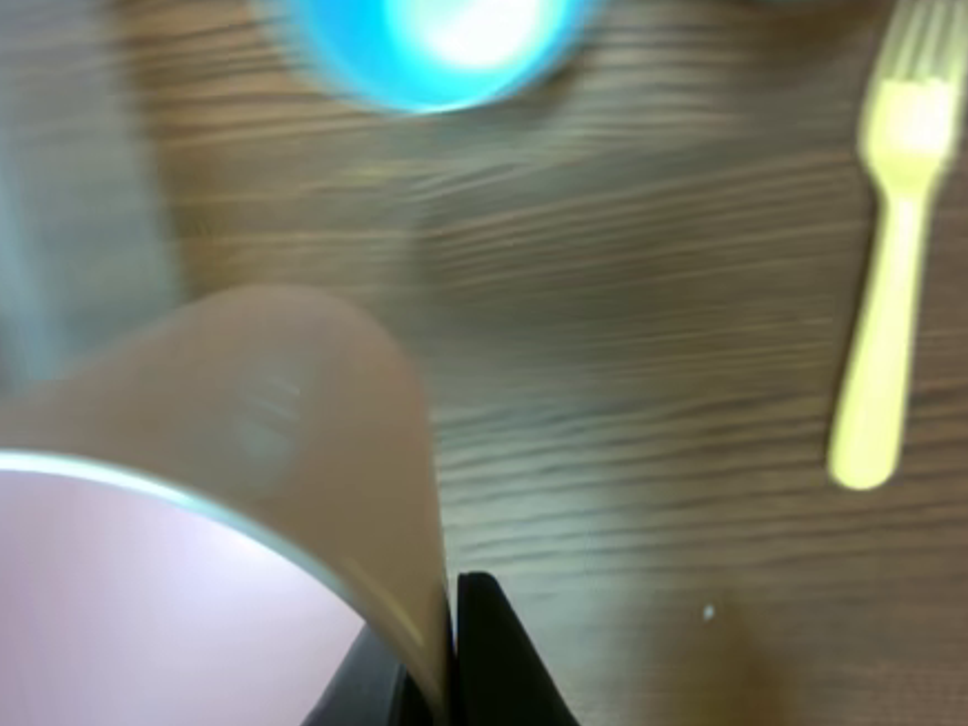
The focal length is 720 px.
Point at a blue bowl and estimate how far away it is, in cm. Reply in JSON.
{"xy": [429, 32], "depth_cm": 24.3}
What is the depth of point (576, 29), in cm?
23.6
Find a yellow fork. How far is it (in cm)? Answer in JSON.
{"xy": [918, 89], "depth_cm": 21.7}
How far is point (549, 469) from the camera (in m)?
0.285
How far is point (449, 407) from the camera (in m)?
0.285
